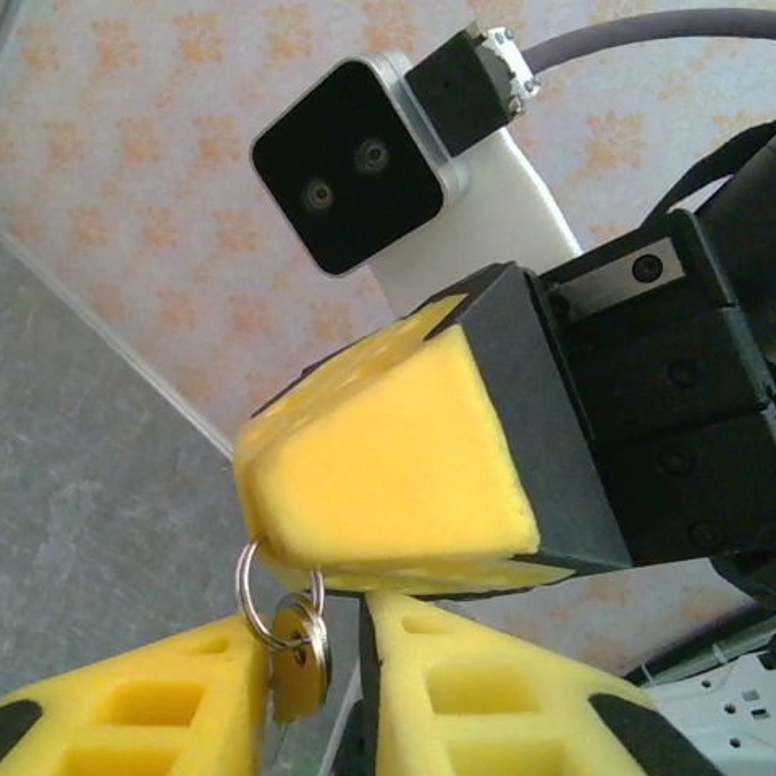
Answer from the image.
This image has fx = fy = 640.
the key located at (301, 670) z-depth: 8 cm
